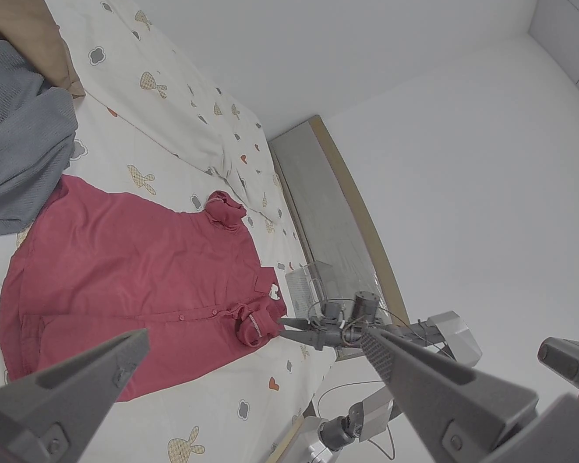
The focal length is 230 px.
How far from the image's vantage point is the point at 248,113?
1.153 meters

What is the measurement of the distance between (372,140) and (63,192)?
1.587 metres

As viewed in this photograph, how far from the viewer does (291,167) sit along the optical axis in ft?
4.805

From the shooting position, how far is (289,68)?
39.70 inches

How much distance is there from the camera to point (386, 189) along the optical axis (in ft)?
4.481

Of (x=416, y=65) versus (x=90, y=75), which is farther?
(x=416, y=65)

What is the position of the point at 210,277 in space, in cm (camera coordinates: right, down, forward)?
(-18.3, 11.1, 50.7)

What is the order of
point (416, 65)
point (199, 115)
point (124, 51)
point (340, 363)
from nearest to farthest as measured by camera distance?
point (124, 51) < point (199, 115) < point (340, 363) < point (416, 65)

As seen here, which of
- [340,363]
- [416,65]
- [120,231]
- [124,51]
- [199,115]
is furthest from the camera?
[416,65]

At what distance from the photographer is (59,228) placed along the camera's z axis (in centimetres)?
21.3

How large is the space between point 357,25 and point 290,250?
1163 mm

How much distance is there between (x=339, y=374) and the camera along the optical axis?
3.099ft

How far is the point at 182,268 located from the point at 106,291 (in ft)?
0.584

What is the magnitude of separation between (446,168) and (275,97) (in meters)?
1.126

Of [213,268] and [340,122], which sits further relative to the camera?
[340,122]

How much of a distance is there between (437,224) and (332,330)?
1132 millimetres

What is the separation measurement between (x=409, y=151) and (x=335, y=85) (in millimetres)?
620

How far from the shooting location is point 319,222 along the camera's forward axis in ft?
4.434

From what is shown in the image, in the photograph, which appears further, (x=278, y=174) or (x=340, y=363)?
(x=278, y=174)

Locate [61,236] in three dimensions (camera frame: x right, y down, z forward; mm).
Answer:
(-305, 11, 215)

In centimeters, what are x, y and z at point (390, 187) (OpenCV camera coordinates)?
(62.7, -26.3, 136.0)

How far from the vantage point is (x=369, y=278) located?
3.969 feet

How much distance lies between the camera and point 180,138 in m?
0.548
